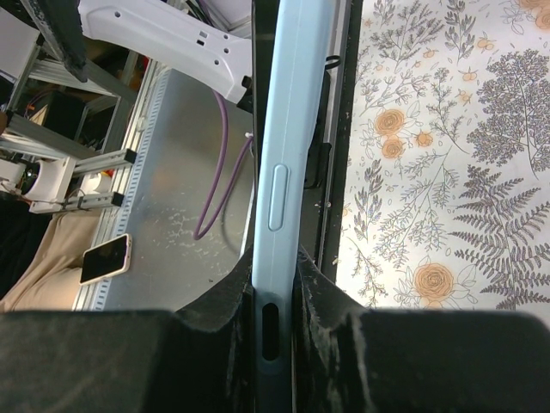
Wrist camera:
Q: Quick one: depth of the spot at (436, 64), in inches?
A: Along the camera's viewing axis, the spot at (436, 64) is 17.2 inches out.
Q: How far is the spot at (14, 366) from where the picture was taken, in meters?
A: The distance from the camera to the spot at (14, 366) is 0.031 meters.
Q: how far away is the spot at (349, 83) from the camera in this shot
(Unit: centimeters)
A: The distance between the lens and the spot at (349, 83) is 51.0 centimeters.
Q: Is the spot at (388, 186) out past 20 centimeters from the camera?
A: yes
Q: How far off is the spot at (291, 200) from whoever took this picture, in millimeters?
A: The spot at (291, 200) lies at roughly 90 millimeters from the camera.
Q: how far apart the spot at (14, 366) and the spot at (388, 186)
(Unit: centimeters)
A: Measured point to point, the spot at (14, 366) and the spot at (388, 186) are 42.6 centimeters apart.
